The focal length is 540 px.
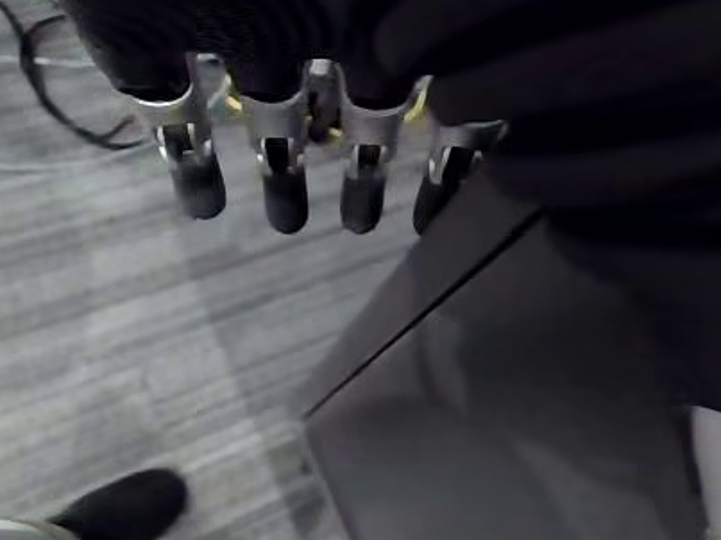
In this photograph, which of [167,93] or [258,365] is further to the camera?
[258,365]

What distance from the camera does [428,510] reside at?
18.8 cm

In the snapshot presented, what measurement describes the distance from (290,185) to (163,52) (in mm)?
65

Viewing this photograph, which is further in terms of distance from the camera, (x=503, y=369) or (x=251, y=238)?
(x=251, y=238)

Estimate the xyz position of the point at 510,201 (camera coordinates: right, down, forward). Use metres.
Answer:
(0.027, -0.012, 0.100)

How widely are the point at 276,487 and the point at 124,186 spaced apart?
376mm

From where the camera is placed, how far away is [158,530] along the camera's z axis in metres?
0.493

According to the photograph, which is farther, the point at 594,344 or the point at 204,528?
the point at 204,528

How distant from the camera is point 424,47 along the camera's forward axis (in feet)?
0.200

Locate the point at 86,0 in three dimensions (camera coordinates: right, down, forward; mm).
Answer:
(-34, -33, 71)

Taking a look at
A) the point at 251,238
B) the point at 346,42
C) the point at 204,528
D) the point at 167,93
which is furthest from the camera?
the point at 251,238

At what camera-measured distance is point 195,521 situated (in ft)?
1.662

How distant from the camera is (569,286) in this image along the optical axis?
0.094m

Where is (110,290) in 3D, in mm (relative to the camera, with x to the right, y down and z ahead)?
(-269, 22, 566)

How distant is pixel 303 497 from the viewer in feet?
1.780

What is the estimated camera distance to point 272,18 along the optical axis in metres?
0.073

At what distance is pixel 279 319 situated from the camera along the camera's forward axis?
0.604 meters

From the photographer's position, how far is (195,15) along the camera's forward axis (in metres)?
0.074

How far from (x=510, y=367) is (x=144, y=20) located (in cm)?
9.2

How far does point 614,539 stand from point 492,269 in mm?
59

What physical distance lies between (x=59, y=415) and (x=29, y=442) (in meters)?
0.036

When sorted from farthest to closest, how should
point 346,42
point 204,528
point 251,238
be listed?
1. point 251,238
2. point 204,528
3. point 346,42

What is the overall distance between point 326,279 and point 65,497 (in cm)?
35.3
